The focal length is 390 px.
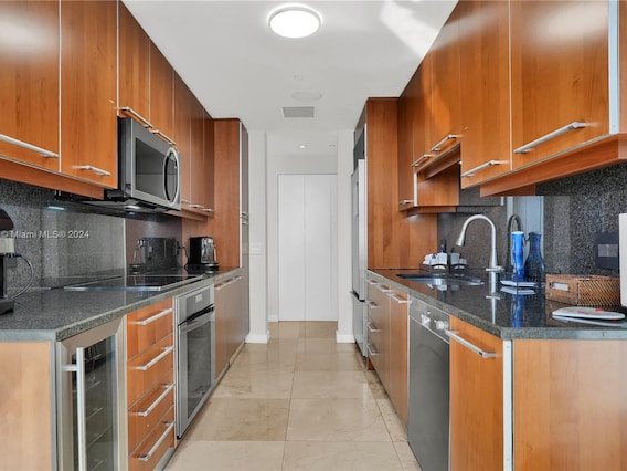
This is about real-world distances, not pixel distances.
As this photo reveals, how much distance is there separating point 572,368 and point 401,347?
125 cm

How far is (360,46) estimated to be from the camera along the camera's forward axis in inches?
99.3

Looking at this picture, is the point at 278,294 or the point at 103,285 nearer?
the point at 103,285

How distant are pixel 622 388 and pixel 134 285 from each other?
210 cm

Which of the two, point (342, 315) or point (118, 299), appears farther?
point (342, 315)

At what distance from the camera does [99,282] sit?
2.28 m

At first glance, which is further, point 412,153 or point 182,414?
point 412,153

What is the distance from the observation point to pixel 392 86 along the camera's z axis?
3255mm

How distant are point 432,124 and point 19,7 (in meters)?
2.18

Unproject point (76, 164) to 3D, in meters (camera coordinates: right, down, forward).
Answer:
(-1.02, -0.31, 1.63)

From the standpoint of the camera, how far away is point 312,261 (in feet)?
18.9

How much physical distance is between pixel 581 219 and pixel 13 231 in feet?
8.06

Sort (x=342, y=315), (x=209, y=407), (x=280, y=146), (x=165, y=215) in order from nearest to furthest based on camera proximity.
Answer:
(x=209, y=407) < (x=165, y=215) < (x=342, y=315) < (x=280, y=146)

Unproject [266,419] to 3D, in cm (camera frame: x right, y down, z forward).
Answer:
(-30, 117, 246)

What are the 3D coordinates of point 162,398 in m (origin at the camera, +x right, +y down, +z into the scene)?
(-0.74, 0.80, 1.88)

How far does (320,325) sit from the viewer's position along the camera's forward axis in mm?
5393

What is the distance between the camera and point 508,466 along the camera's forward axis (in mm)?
1103

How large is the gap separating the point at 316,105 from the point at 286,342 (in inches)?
102

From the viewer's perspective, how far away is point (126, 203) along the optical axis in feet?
7.23

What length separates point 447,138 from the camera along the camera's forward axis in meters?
2.19

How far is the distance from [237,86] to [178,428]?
252cm

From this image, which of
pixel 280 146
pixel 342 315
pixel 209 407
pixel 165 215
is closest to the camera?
pixel 209 407

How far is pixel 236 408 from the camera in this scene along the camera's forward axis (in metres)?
2.62
